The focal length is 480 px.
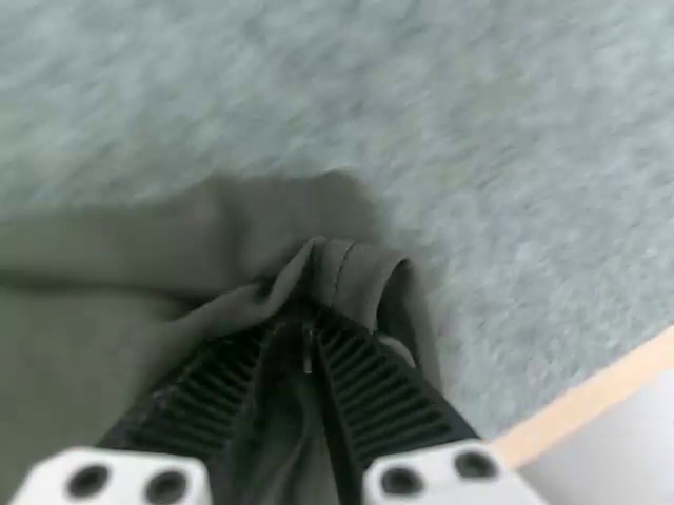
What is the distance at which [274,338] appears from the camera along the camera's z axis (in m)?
0.11

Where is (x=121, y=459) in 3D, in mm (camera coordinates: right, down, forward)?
(-33, 33, 75)

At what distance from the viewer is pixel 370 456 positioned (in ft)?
0.27

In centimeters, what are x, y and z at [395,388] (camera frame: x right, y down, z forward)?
(1.3, 2.9, 9.6)

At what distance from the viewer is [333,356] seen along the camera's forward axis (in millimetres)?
106

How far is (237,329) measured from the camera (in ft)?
0.38

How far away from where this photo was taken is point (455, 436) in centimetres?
8.5

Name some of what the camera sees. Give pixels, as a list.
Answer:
- olive shirt (158,264)

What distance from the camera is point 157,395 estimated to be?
0.300 ft

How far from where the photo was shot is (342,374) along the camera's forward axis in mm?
101

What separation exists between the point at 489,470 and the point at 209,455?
47mm

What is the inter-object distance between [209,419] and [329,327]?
37 mm

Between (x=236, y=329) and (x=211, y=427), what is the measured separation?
3.0 cm

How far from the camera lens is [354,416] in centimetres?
9.1
